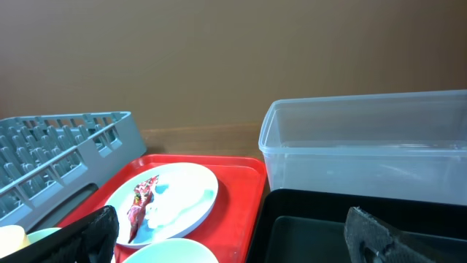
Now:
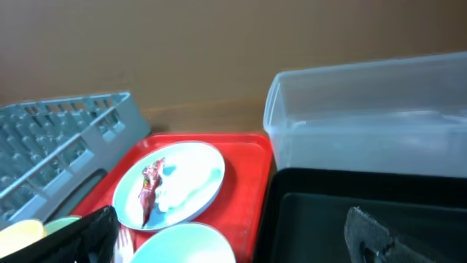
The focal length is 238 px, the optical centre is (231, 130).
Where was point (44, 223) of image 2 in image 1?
[28, 233]
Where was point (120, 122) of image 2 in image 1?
[117, 139]
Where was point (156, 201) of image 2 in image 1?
[145, 217]
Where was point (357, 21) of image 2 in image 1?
[349, 59]
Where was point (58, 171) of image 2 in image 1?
[47, 183]
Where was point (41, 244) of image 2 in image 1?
on the gripper
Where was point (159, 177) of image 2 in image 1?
[151, 194]
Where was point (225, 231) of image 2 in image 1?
[215, 250]
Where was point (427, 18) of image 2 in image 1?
[412, 61]
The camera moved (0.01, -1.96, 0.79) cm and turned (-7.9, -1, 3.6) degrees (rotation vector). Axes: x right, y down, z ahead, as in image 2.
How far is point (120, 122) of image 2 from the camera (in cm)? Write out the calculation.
In image 1: (117, 139)
Lens distortion: small
With the camera's turn undone = (117, 139) rotated by (7.9, 1, -3.6) degrees = (122, 113)
Parallax in y = 113 − 122 = -9 px, too small to triangulate
Estimated depth ≈ 49.8 cm
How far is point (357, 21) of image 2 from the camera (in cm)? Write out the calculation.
In image 1: (349, 59)
Lens distortion: small
With the camera's turn undone = (349, 59) rotated by (7.9, 1, -3.6) degrees = (355, 13)
Parallax in y = 13 − 21 = -8 px, too small to triangulate
Estimated depth ≈ 48.2 cm
